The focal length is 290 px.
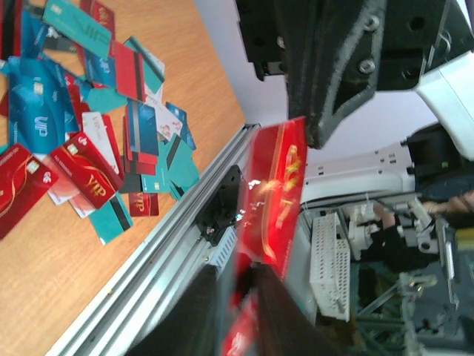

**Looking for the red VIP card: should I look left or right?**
Left

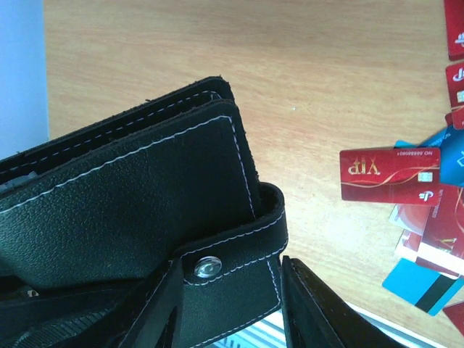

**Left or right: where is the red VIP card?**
Right

